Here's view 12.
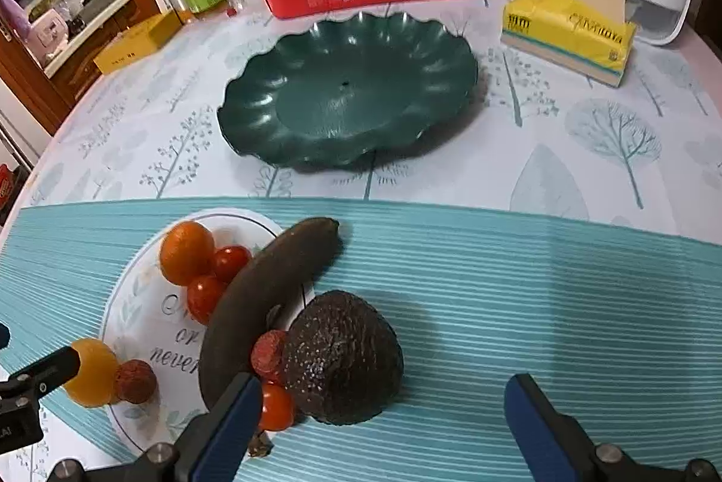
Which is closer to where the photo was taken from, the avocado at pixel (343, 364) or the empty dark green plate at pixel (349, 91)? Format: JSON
{"estimate": "avocado"}
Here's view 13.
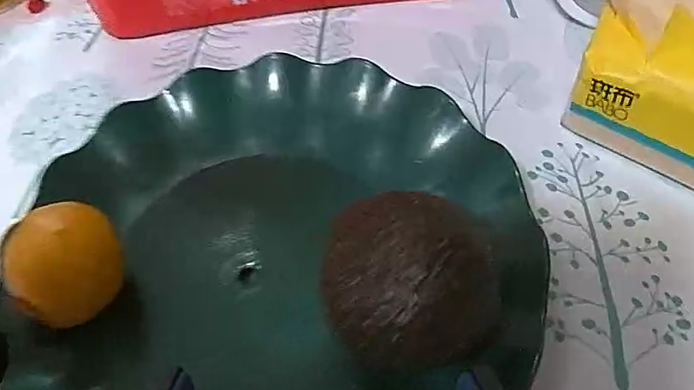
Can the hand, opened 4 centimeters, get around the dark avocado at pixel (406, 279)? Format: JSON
{"estimate": false}
